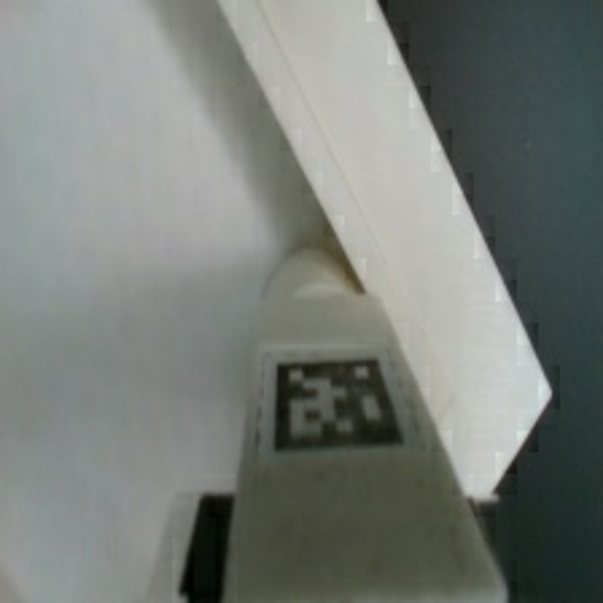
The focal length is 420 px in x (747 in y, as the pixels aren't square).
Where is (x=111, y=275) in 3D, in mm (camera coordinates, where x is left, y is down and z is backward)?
(59, -4, -129)

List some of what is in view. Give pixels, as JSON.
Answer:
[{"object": "leg", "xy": [337, 405]}]

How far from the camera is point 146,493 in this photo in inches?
5.48

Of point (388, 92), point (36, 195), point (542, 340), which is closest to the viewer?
point (388, 92)

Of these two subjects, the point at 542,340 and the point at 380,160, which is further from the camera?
the point at 542,340

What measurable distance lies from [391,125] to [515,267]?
64 millimetres

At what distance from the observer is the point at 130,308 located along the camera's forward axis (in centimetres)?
13.0

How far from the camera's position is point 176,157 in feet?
0.41

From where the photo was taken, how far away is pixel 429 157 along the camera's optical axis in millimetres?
105

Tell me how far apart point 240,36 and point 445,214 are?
0.182 feet

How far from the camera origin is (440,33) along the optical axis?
0.420 feet

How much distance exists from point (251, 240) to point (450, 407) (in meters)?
0.06

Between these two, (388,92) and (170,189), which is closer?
(388,92)

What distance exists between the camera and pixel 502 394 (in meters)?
0.12

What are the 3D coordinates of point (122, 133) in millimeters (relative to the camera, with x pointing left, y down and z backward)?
(53, -27, -123)

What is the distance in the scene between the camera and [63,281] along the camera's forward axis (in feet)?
0.42

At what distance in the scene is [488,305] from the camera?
11.1 centimetres

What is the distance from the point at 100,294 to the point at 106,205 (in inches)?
0.61
